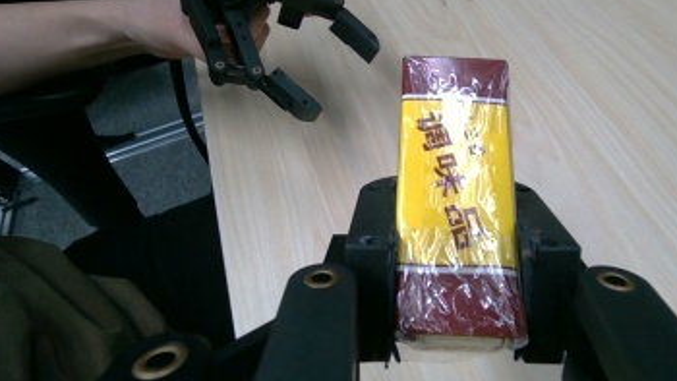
A gripper closing on the yellow cellophane-wrapped packet at (461,310) needs an opening of about 2.3 cm.
Based on the photo, the length of the yellow cellophane-wrapped packet at (461,310) is estimated at 6.5 cm.
In this image, the depth of the yellow cellophane-wrapped packet at (461,310) is roughly 7.6 cm.
